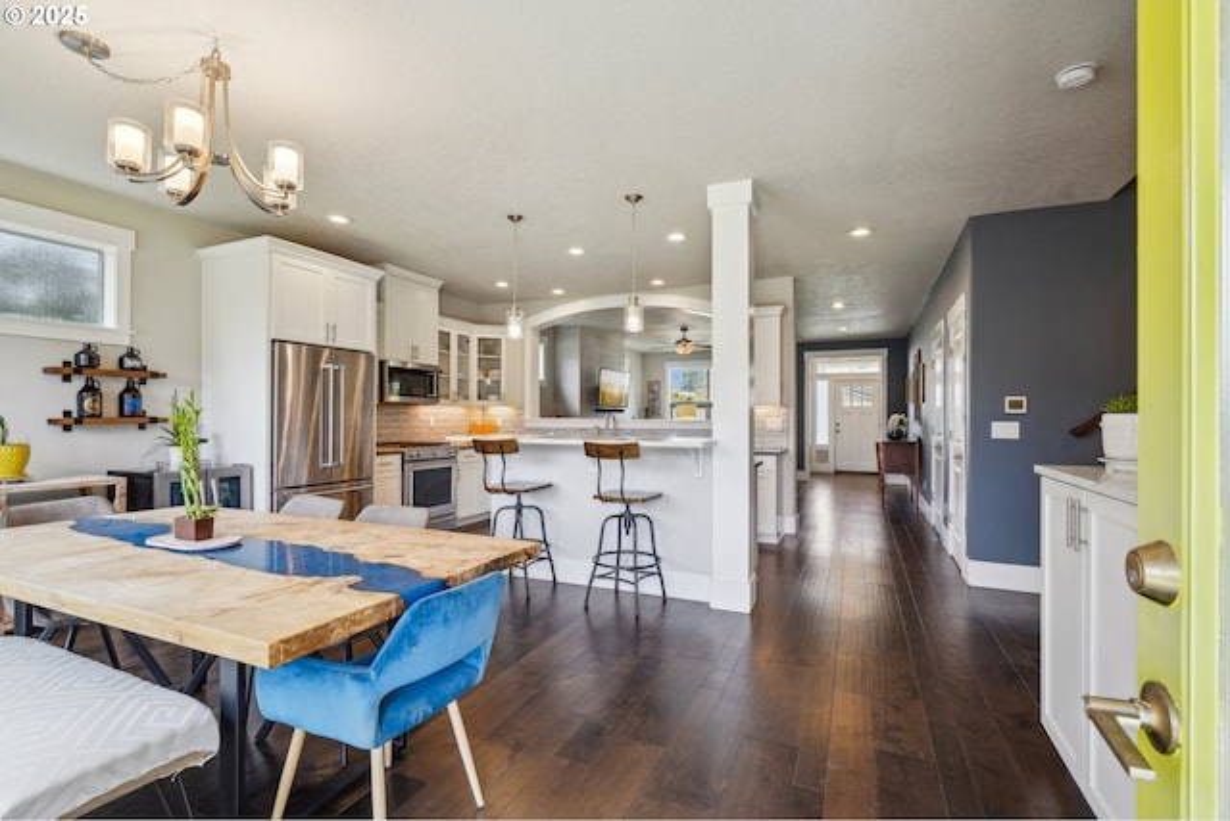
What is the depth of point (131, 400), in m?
3.898
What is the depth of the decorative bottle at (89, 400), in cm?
368.4
